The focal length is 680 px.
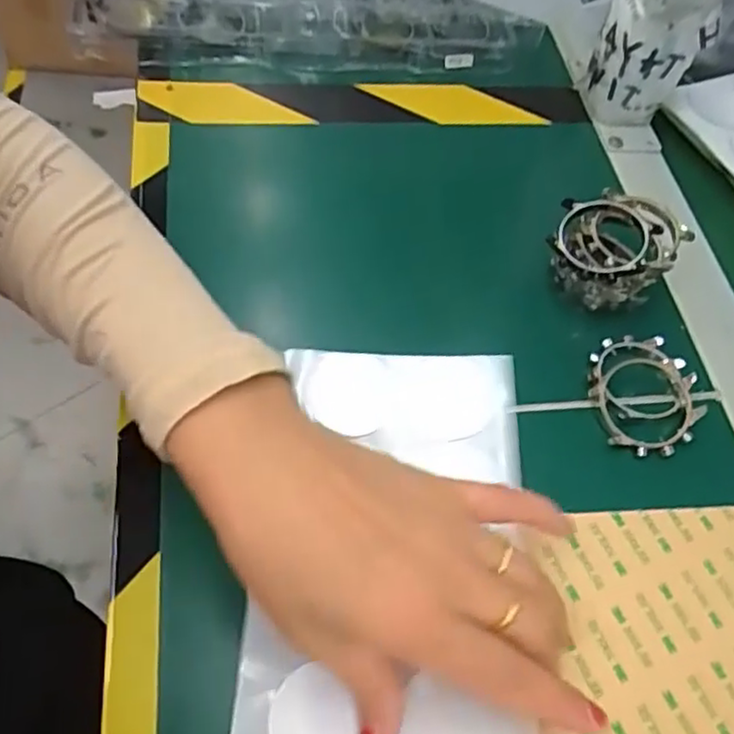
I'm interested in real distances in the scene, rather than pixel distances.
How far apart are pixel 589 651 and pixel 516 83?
0.389m

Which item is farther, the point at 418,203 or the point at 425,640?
the point at 418,203

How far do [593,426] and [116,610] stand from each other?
233mm

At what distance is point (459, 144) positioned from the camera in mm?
474

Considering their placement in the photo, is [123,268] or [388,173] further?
[388,173]

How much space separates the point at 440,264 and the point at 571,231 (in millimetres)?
203

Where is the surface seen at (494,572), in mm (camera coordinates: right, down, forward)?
(44, 72, 236)

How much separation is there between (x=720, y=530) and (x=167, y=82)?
406mm

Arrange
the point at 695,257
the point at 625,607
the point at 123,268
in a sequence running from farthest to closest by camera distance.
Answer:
1. the point at 695,257
2. the point at 625,607
3. the point at 123,268

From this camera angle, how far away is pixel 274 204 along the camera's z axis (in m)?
0.534

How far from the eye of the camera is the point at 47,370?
1.129m

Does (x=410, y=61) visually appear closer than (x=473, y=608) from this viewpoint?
No

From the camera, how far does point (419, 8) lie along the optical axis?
48.9 cm

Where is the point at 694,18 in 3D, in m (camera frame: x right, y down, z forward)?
(0.197, -0.210, 0.409)

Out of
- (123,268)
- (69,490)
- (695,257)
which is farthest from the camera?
(69,490)

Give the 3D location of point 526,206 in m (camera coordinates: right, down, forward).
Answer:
(0.121, -0.122, 0.518)

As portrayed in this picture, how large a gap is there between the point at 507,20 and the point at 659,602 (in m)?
0.396

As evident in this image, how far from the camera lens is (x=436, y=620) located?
0.212 metres

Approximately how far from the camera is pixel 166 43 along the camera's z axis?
0.451 meters

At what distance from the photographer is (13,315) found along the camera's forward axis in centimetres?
113.9

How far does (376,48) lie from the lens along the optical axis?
471mm

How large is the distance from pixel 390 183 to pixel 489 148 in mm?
77

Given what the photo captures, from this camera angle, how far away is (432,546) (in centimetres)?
22.8
